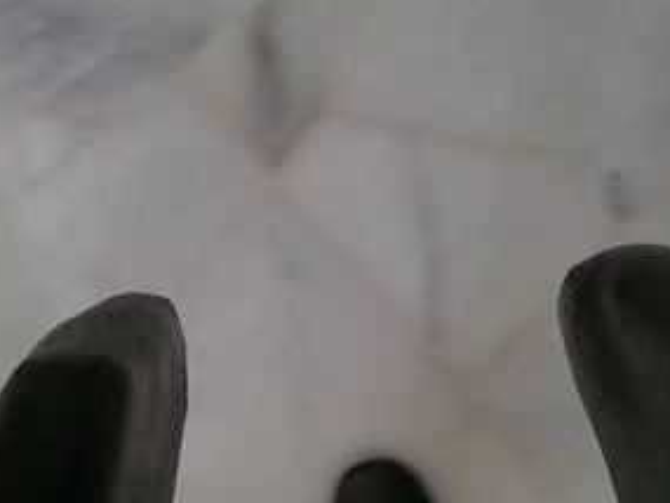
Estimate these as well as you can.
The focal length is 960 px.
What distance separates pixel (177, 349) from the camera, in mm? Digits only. 96
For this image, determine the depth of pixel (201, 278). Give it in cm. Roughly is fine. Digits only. 67
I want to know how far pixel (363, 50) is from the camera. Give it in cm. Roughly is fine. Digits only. 67
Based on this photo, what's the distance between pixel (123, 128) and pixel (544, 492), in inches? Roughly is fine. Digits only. 15
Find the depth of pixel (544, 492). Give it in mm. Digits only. 631
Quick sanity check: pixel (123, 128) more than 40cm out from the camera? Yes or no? yes
